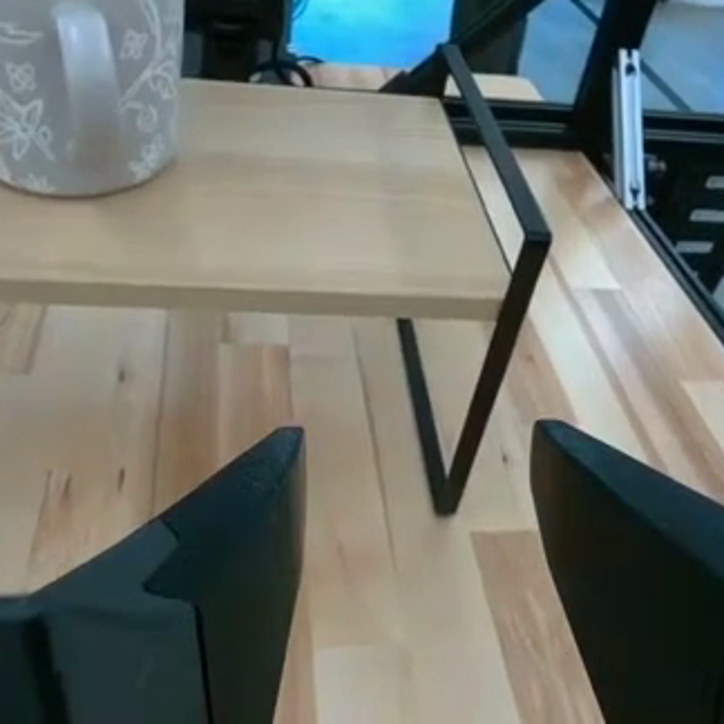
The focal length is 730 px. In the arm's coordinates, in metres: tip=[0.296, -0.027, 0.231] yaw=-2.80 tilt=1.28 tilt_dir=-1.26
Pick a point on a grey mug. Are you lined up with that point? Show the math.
Grey mug: at (63, 59)
Spot straight below the gripper: below the picture
Gap right in the picture ≈ -0.112 m
Gap up in the picture ≈ 0.184 m
Picture right, in the arm's axes = (cos(yaw), sin(yaw)) = (cos(-2.80), sin(-2.80)) = (-0.942, -0.335)
Picture up, in the arm's axes = (-sin(yaw), cos(yaw)) = (0.335, -0.942)
Move = gap right × picture right + gap up × picture up = -0.112 × (-0.942, -0.335) + 0.184 × (0.335, -0.942) = (0.167, -0.136) m
Goal = tip + move = (0.296, -0.027) + (0.167, -0.136) = (0.463, -0.163) m
Distance to move = √(0.167² + (-0.136)²) = 0.215 m
Lined up (within 0.02 m)? 0.215 ≥ 0.02, so no
